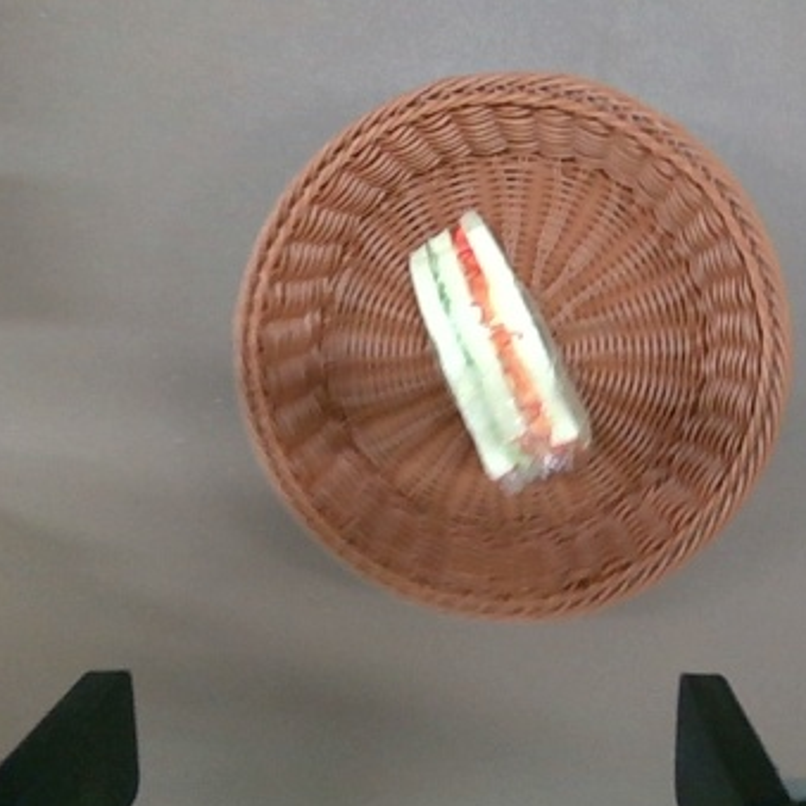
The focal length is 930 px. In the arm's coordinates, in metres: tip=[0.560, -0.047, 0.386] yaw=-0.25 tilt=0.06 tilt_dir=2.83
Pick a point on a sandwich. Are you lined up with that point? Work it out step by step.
Sandwich: at (495, 350)
Going straight down, the gripper lands at: (487, 408)
Offset right in the picture ~ 0.003 m
Offset up in the picture ~ 0.025 m
Picture right, in the arm's axes = (cos(yaw), sin(yaw)) = (cos(-0.25), sin(-0.25)) = (0.969, -0.247)
Picture up, in the arm's axes = (-sin(yaw), cos(yaw)) = (0.247, 0.969)
Move = offset right * picture right + offset up * picture up = 0.003 * (0.969, -0.247) + 0.025 * (0.247, 0.969) = (0.009, 0.023) m
Goal = tip + move = (0.560, -0.047) + (0.009, 0.023) = (0.569, -0.024) m
Length of the move = sqrt(0.009**2 + 0.023**2) = 0.025 m
Lined up (within 0.02 m)? 0.025 >= 0.02, so no
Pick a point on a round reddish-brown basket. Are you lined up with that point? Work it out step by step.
Round reddish-brown basket: at (312, 450)
Going straight down, the gripper lands at: (487, 408)
Offset right in the picture ~ -0.104 m
Offset up in the picture ~ -0.040 m
Picture right, in the arm's axes = (cos(yaw), sin(yaw)) = (cos(-0.25), sin(-0.25)) = (0.969, -0.247)
Picture up, in the arm's axes = (-sin(yaw), cos(yaw)) = (0.247, 0.969)
Move = offset right * picture right + offset up * picture up = -0.104 * (0.969, -0.247) + (-0.040) * (0.247, 0.969) = (-0.111, -0.013) m
Goal = tip + move = (0.560, -0.047) + (-0.111, -0.013) = (0.449, -0.060) m
Length of the move = sqrt((-0.111)**2 + (-0.013)**2) = 0.112 m
Lined up (within 0.02 m)? 0.112 >= 0.02, so no
